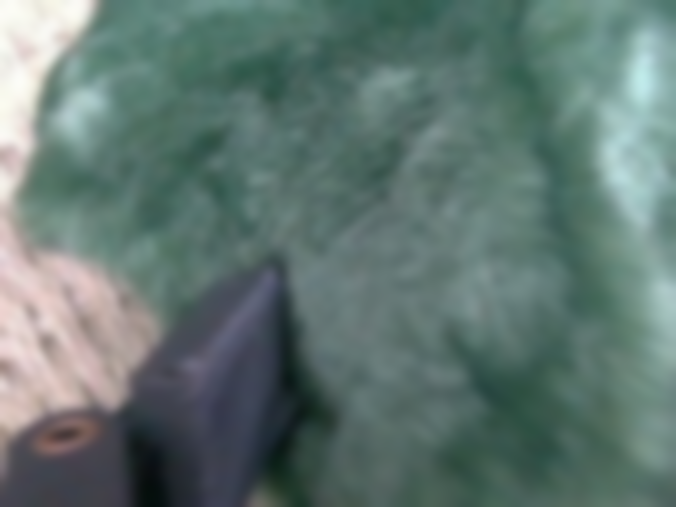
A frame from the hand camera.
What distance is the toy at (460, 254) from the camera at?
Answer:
~7.9 cm.
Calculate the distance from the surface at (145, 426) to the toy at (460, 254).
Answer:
~4.2 cm.
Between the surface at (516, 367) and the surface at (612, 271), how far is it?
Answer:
~1.7 cm.
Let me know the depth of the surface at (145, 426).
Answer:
~6.9 cm.
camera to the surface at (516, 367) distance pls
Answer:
~7.4 cm.
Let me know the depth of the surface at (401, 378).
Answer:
~8.1 cm.
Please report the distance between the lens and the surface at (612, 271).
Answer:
~7.1 cm.
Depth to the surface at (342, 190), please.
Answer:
~8.9 cm.
